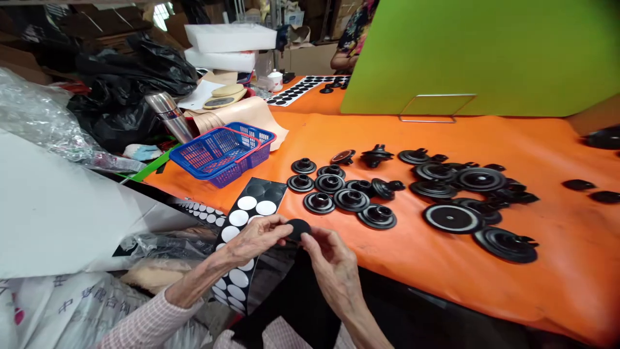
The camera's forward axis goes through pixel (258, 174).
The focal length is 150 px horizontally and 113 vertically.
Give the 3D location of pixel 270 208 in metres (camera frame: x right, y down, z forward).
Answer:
(0.027, 0.100, 0.335)

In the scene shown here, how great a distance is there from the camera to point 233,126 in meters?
0.45

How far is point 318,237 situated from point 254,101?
508mm

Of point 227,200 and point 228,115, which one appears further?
point 228,115

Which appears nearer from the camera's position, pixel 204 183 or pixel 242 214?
pixel 242 214

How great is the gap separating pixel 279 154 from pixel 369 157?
23.4 centimetres

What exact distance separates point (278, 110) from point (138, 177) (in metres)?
0.64

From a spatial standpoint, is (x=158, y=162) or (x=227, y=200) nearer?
(x=227, y=200)

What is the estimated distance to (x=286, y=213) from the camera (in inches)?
12.81

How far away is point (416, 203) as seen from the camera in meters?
0.31

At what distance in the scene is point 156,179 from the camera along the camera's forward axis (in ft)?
1.54

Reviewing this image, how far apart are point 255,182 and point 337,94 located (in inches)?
29.25

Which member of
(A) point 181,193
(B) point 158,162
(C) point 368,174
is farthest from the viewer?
(B) point 158,162

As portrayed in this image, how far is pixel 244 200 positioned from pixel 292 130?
0.39m

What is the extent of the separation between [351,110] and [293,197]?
0.50m

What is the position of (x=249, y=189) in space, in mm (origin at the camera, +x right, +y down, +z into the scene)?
(-22, 51, 379)

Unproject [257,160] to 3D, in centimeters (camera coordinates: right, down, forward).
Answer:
(-0.2, -5.2, 42.3)

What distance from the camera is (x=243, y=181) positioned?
39.8cm

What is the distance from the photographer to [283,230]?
22.6 centimetres

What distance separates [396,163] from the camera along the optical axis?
392mm

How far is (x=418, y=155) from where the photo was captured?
381mm

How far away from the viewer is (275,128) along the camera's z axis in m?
0.55

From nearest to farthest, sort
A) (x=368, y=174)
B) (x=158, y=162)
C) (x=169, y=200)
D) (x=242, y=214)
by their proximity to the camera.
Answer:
(x=242, y=214) < (x=368, y=174) < (x=158, y=162) < (x=169, y=200)
